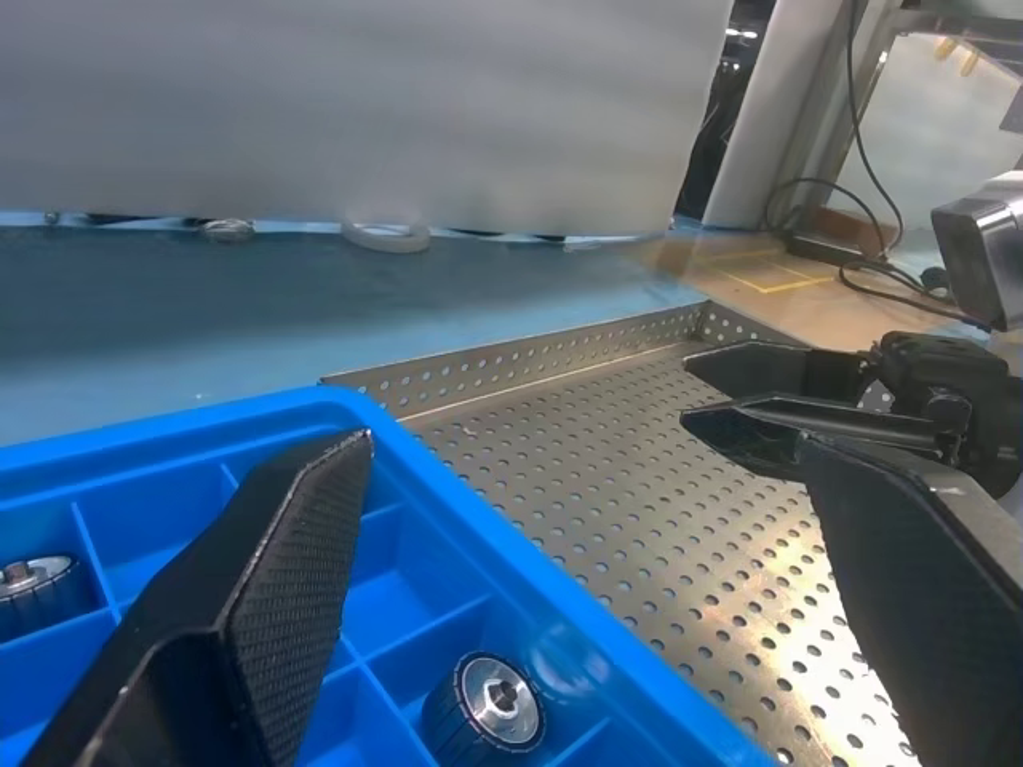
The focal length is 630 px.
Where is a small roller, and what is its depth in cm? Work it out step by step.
Pixel: (481, 715)
Endpoints: (424, 709), (542, 709)
Apparent span = 542 − 424 = 118 px
Actual span ≈ 3.8 cm
Distance from the camera = focal length × actual span / apparent span = 630 × 3.8 / 118 = 20.3 cm
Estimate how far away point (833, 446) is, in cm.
9.6
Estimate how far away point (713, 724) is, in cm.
17.4
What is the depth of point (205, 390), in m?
0.363
